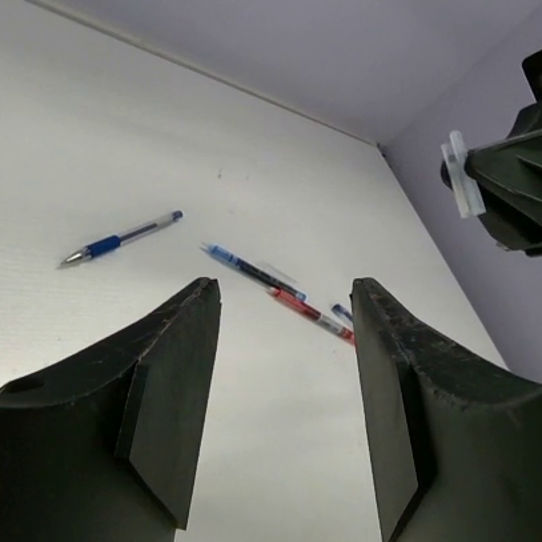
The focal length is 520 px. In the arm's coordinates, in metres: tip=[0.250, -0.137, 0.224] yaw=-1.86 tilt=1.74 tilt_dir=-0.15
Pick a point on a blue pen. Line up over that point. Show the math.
Blue pen: pixel (117, 241)
Spot straight below the gripper: (7, 537)
Gap right in the image ~ -0.010 m, ignoring height (the point only appears right of the landing spot because of the viewpoint)
Gap up in the image ~ 0.211 m
Image right, in the arm's axes = (cos(yaw), sin(yaw)) = (cos(-1.86), sin(-1.86)) = (-0.285, -0.958)
Image up, in the arm's axes = (-sin(yaw), cos(yaw)) = (0.958, -0.285)
Move = gap right * image right + gap up * image up = -0.010 * (-0.285, -0.958) + 0.211 * (0.958, -0.285) = (0.205, -0.051) m
New position = tip + move = (0.250, -0.137) + (0.205, -0.051) = (0.455, -0.188) m
Length of the move = sqrt(0.205**2 + (-0.051)**2) = 0.211 m
Already lined up (within 0.02 m)? 0.211 >= 0.02, so no
